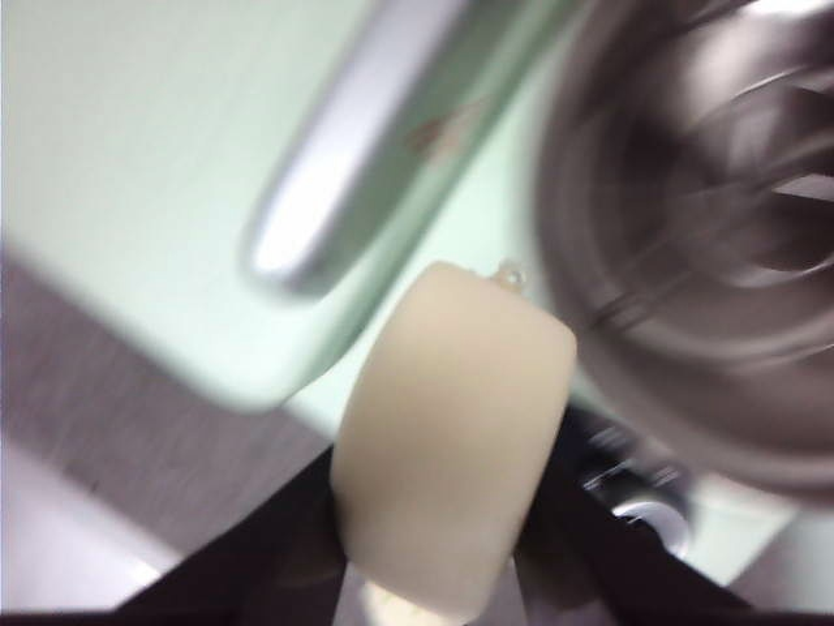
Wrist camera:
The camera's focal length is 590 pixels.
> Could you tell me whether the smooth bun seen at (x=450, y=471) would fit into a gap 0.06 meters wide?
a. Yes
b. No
a
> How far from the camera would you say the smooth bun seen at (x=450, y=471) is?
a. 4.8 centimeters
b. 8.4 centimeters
b
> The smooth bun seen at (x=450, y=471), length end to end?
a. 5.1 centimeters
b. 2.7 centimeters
a
